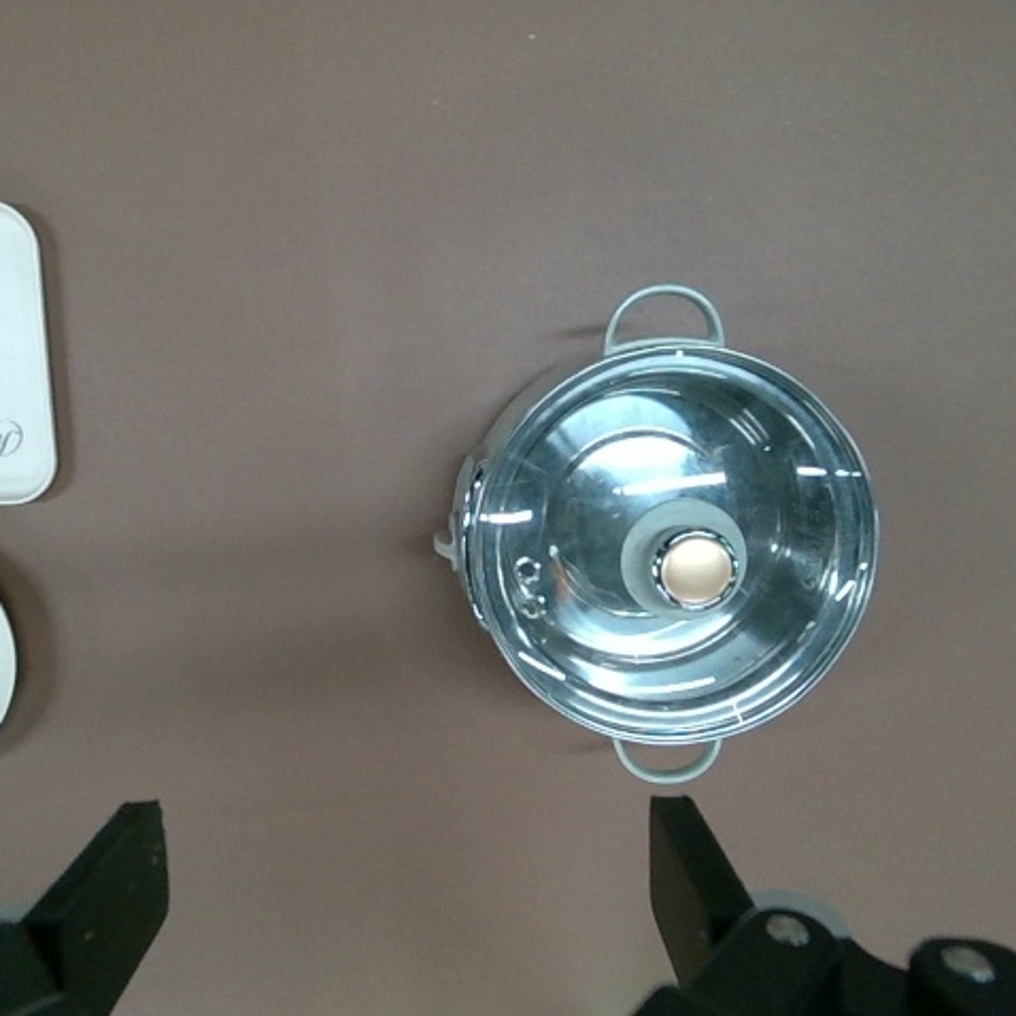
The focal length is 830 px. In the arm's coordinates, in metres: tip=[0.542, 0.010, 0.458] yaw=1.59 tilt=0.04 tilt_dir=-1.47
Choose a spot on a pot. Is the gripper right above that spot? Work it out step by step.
Pot: at (657, 543)
Where the gripper would land: (462, 542)
Offset right in the picture ≈ 0.108 m
Offset up in the picture ≈ 0.009 m
Picture right, in the arm's axes = (cos(yaw), sin(yaw)) = (cos(1.59), sin(1.59)) = (-0.019, 1.000)
Picture up, in the arm's axes = (-sin(yaw), cos(yaw)) = (-1.000, -0.019)
Move = offset right · picture right + offset up · picture up = 0.108 · (-0.019, 1.000) + 0.009 · (-1.000, -0.019) = (-0.011, 0.108) m
Target = tip + move = (0.542, 0.010) + (-0.011, 0.108) = (0.531, 0.118) m
Length of the move = √((-0.011)² + 0.108²) = 0.109 m
Lined up (within 0.02 m)? 0.109 ≥ 0.02, so no
